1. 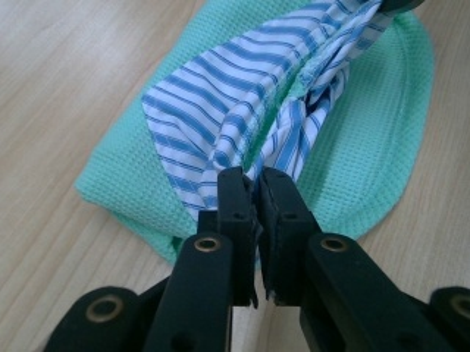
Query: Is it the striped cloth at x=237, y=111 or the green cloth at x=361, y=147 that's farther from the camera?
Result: the green cloth
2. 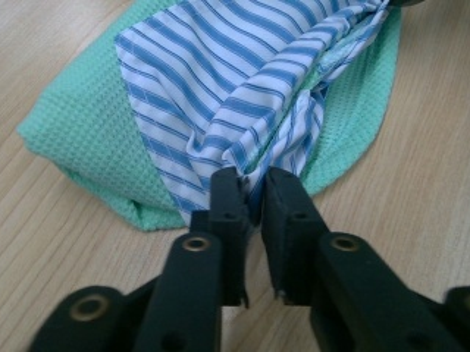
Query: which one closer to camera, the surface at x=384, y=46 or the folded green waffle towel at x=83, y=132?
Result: the folded green waffle towel at x=83, y=132
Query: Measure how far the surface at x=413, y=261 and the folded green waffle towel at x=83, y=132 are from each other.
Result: approximately 12.6 cm
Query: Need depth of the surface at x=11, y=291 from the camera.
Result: approximately 12.1 cm
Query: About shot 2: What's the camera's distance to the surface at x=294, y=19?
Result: approximately 15.1 cm
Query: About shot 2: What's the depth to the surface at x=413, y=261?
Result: approximately 11.7 cm
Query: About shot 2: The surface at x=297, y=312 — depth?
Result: approximately 11.2 cm
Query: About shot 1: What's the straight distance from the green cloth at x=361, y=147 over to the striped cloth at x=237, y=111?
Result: approximately 6.8 cm
